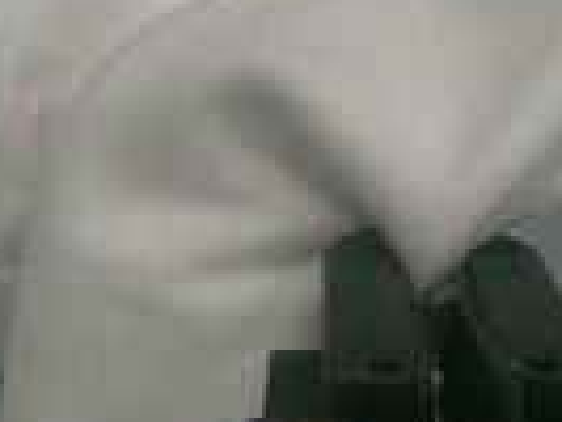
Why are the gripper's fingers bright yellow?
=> The gripper's fingers aren't yellow; they are a dark, nearly black colour.
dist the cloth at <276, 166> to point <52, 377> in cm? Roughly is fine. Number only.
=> 4
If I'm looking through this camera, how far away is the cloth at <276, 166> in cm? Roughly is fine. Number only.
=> 10
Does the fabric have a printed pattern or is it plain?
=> It looks plain, with no printed pattern visible.
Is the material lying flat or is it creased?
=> Creased and bunched up
